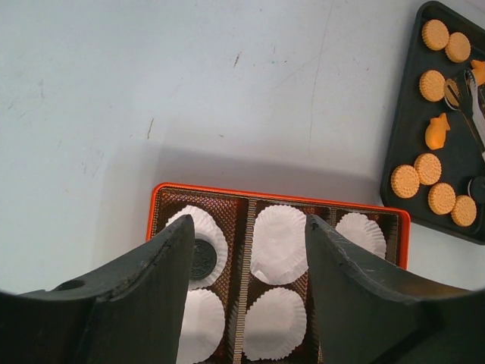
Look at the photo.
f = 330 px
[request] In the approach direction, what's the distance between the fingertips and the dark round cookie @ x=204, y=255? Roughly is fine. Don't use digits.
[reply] Nine centimetres.
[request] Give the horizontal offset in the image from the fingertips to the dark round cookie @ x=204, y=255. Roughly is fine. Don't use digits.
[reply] Five centimetres left.
